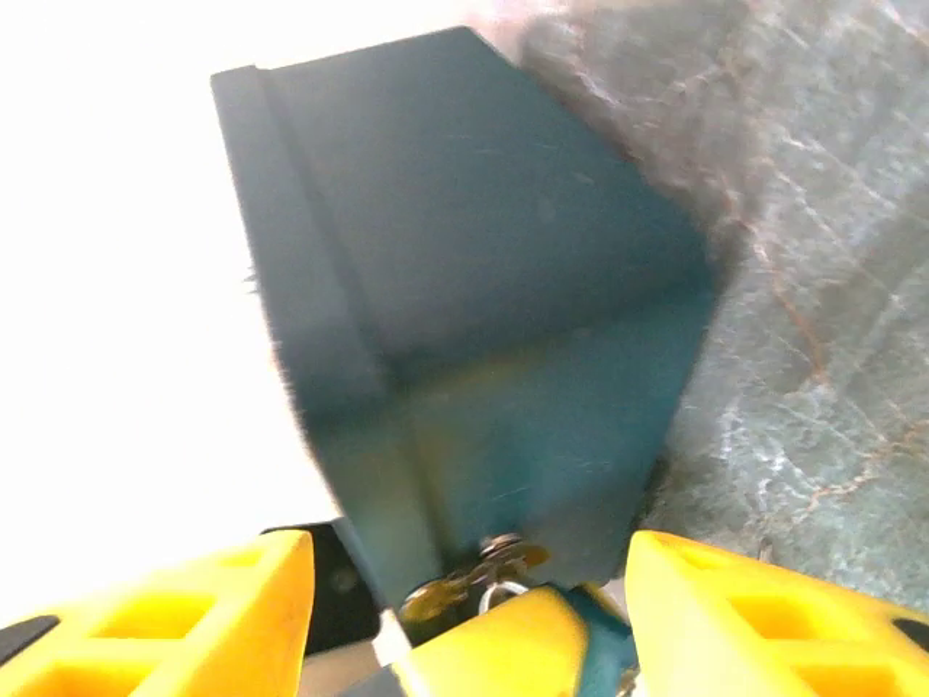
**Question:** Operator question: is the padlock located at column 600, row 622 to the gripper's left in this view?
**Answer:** No.

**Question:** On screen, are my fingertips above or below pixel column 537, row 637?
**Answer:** Above.

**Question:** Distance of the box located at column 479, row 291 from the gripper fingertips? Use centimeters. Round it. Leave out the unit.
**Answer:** 4

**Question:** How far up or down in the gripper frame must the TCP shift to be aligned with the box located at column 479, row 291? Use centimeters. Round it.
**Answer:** 4 up

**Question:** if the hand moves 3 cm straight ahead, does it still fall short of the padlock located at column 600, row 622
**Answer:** No.

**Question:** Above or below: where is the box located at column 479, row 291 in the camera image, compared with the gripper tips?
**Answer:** Above.

